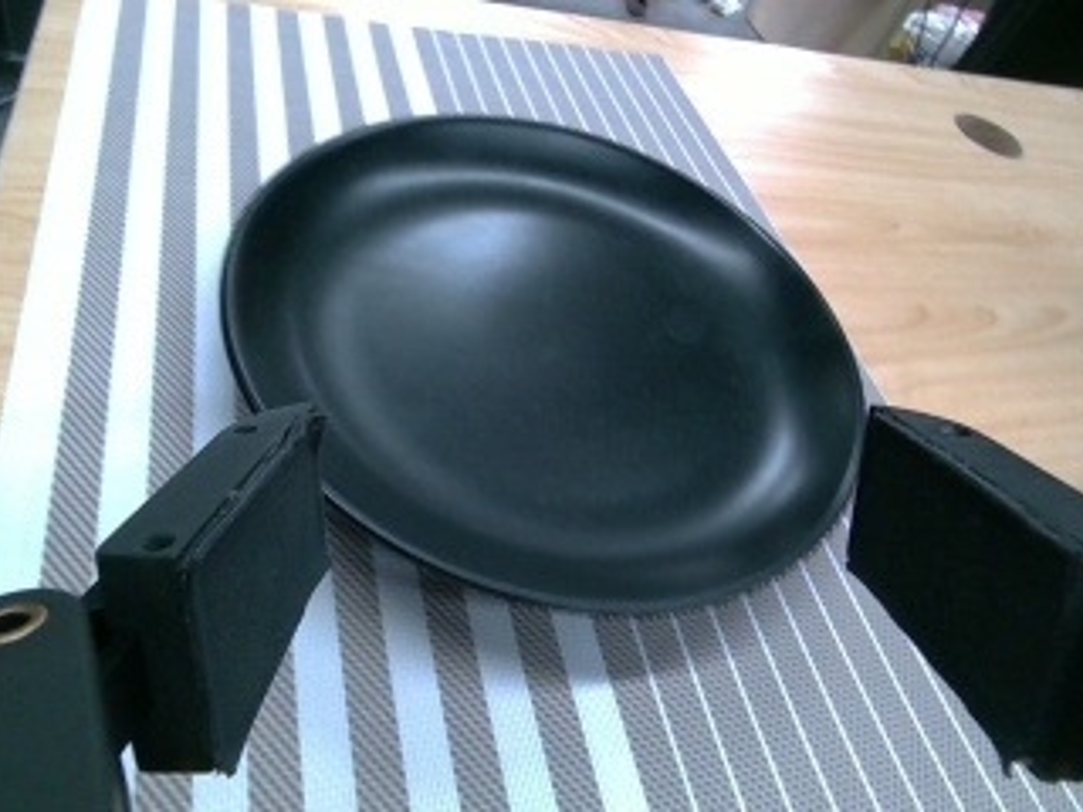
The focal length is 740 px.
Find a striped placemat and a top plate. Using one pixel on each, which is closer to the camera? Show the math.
Striped placemat: pixel (461, 702), depth ≈ 18.1 cm
Top plate: pixel (553, 333), depth ≈ 26.3 cm
Depths: 18.1 < 26.3
Closer to the camera: striped placemat
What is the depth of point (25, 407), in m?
0.20
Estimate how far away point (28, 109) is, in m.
0.27
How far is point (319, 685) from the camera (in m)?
0.18
